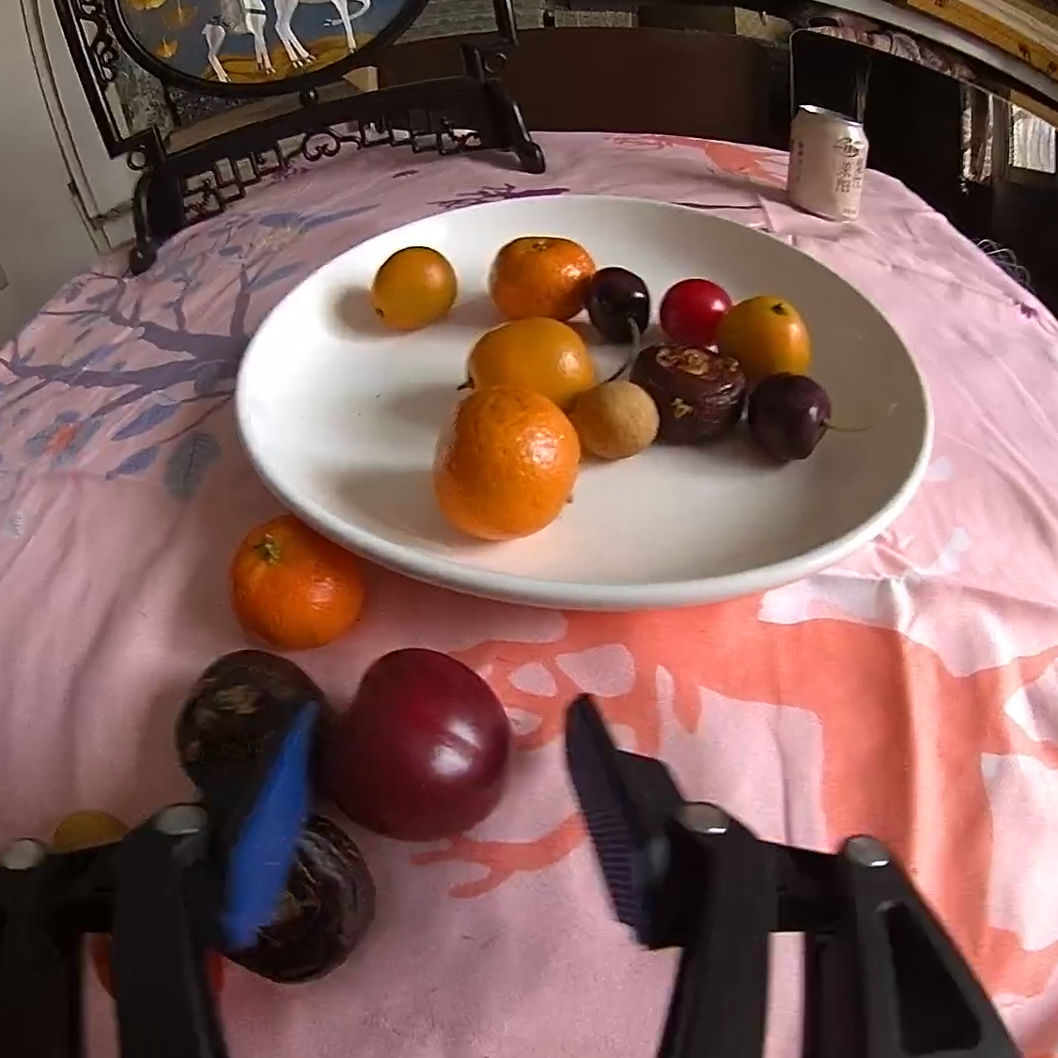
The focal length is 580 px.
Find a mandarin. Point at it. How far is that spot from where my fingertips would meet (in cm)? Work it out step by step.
Where the fingertips would meet: pixel (450, 722), depth ≈ 12.9 cm
Mandarin: pixel (295, 583), depth ≈ 14.3 cm
Forward = object depth - fingertip depth = 14.3 - 12.9 = 1.4 cm
Right of the fingertips ≈ -3.9 cm
Down from the fingertips ≈ -3.1 cm
Distance = sqrt(forward^2 + right^2 + down^2) = sqrt(1.4^2 + (-3.9)^2 + (-3.1)^2) = 5.2 cm
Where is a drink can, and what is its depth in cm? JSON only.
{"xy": [829, 177], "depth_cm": 29.1}
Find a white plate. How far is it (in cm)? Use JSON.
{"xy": [811, 551], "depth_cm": 11.1}
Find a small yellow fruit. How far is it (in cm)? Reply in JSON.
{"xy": [84, 831], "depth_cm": 11.1}
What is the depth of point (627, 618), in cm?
14.7
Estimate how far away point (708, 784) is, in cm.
11.8
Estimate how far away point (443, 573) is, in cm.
12.5
